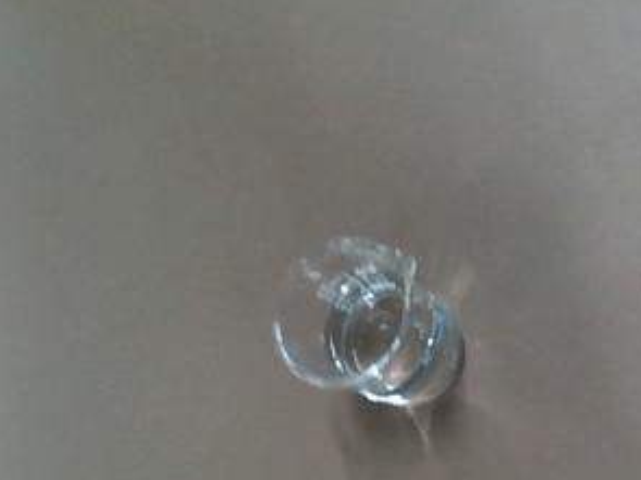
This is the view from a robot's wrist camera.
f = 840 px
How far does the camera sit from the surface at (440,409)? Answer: I'd say 300 mm.
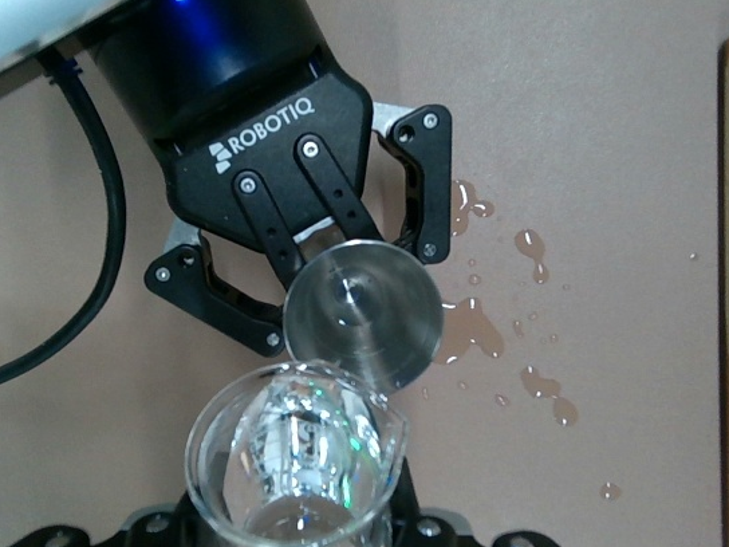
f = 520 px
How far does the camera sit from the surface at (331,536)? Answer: I'd say 117 mm.
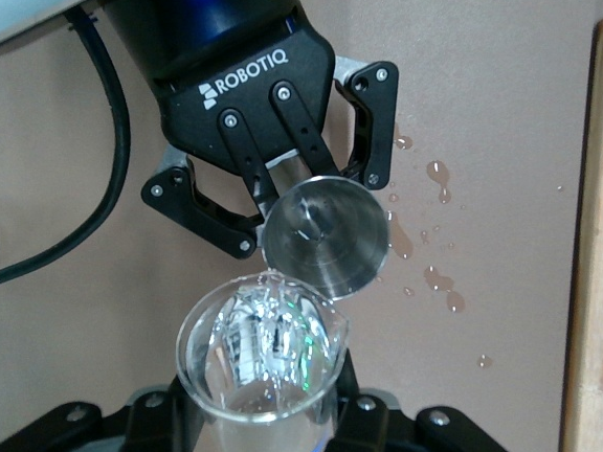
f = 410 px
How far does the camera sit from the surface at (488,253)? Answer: I'd say 274 mm.
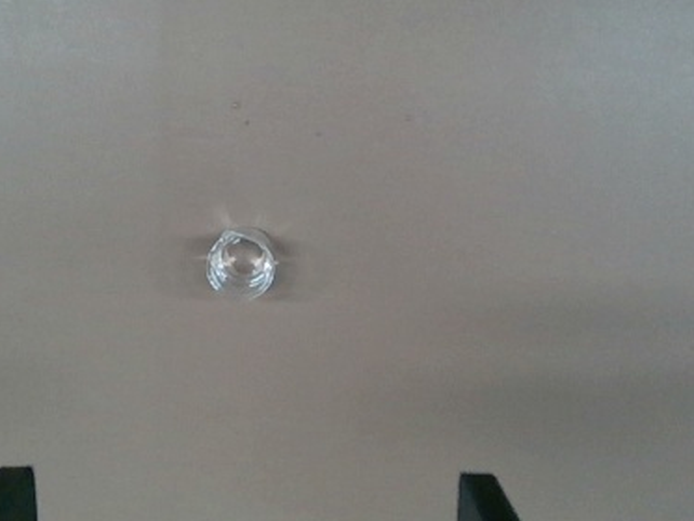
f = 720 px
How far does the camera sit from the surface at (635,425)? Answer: I'd say 617 mm.
